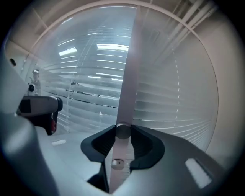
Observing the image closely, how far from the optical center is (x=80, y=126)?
0.162 meters

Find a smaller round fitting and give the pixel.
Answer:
(117, 163)

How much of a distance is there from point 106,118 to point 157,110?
15.8 centimetres

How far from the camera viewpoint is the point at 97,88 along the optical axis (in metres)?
0.171

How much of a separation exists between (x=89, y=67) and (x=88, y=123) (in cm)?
19.1

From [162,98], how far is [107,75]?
0.617 feet

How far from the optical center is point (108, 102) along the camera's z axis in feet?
0.554

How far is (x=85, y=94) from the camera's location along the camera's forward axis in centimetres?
16.8

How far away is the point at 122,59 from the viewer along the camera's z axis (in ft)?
0.595

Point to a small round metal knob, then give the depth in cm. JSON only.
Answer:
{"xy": [123, 130], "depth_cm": 10.0}

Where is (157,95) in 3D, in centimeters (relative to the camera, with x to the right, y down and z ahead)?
(10.5, -0.6, 16.3)

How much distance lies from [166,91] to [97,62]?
25.5 cm

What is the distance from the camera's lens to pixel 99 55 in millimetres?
179

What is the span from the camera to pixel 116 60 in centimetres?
18.0

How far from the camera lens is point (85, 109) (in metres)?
0.166

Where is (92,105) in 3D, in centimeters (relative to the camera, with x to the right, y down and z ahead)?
(-9.5, 2.5, 16.8)
